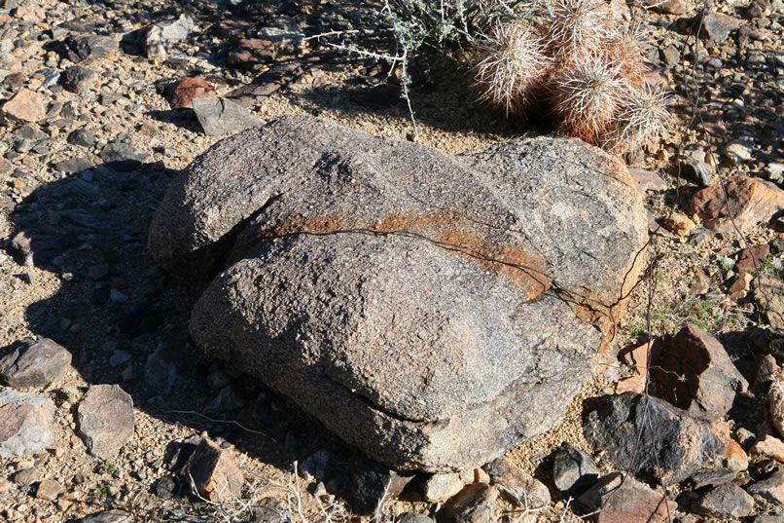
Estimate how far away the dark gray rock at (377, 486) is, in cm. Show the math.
Edges: (353, 461), (409, 483)
Physical span ≈ 22.4 cm
Span in pixels = √((409 − 353)² + (483 − 461)²) = 60 px
Focal length ≈ 800 px
Distance from the camera = focal length × physical span / span in pixels = 800 × 22.4 / 60 = 298.7 cm
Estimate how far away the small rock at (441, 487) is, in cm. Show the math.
Edges: (423, 486), (463, 486)
Physical span ≈ 15.4 cm
Span in pixels = 463 − 423 = 40 px
Distance from the camera = focal length × physical span / span in pixels = 800 × 15.4 / 40 = 308.0 cm
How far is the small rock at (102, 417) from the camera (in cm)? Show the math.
Edges: (105, 384), (105, 459)
Physical span ≈ 30.8 cm
Span in pixels = 459 − 384 = 75 px
Distance from the camera = focal length × physical span / span in pixels = 800 × 30.8 / 75 = 328.5 cm
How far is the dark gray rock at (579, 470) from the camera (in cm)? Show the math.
Edges: (568, 442), (568, 492)
Physical span ≈ 19.7 cm
Span in pixels = 492 − 442 = 50 px
Distance from the camera = focal length × physical span / span in pixels = 800 × 19.7 / 50 = 315.2 cm
